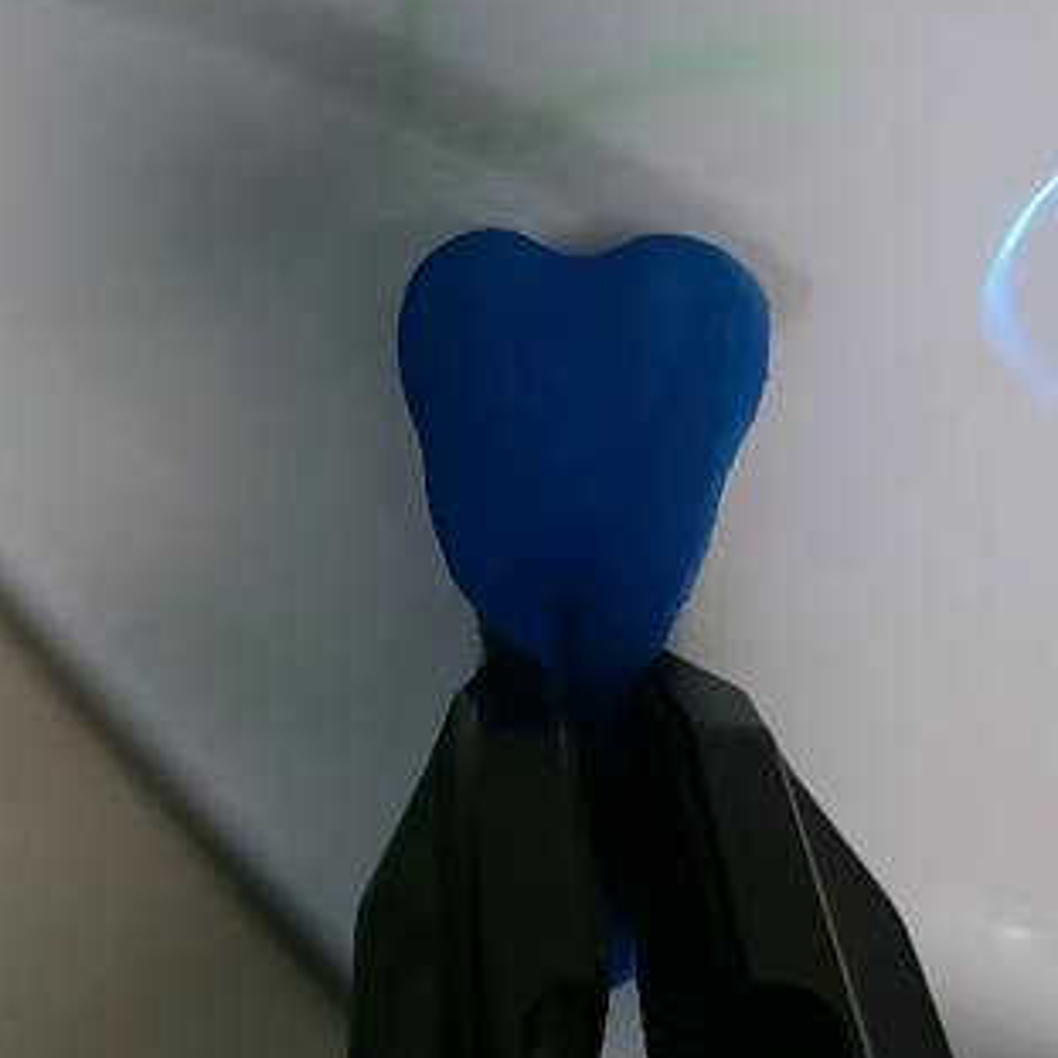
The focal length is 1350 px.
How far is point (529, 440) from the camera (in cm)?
12.1
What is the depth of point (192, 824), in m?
0.20
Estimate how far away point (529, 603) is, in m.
0.12
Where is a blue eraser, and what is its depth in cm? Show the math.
Location: (583, 389)
Edge pixels: (576, 705), (585, 256)
Size in pixels = sqrt((585 - 576)^2 + (705 - 256)^2) = 449 px
Real size: about 4.1 cm
Depth = focal length * real size / size in pixels = 1350 * 4.1 / 449 = 12.3 cm
